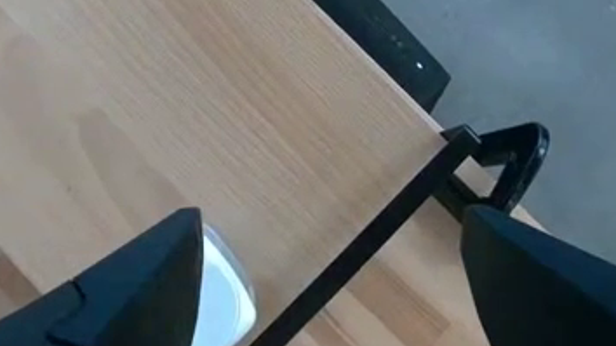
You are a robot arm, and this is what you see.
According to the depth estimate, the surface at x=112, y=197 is 0.276 m from the camera.
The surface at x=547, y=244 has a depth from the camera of 0.088 m.
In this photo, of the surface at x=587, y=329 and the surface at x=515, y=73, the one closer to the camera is the surface at x=587, y=329.
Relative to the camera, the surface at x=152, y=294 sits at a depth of 0.076 m.
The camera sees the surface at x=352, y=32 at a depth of 0.870 m.
